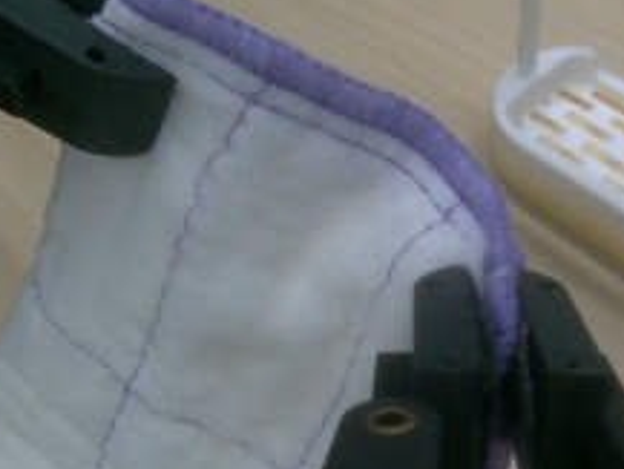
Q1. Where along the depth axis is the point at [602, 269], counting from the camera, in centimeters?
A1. approx. 21.3 cm

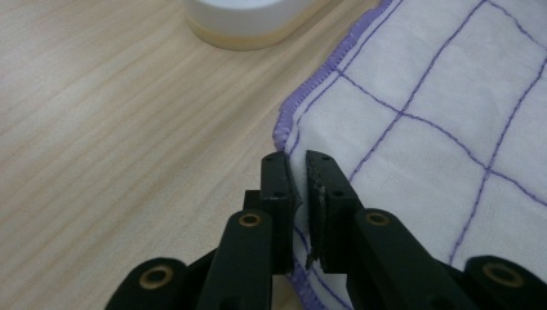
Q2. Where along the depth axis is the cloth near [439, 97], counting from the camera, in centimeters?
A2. approx. 11.7 cm

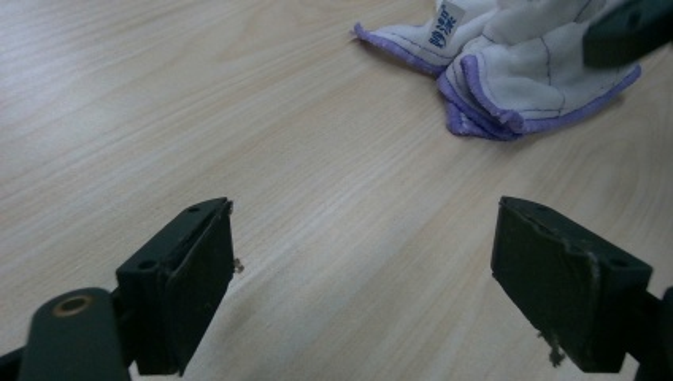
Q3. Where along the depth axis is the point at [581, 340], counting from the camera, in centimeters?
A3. approx. 6.4 cm

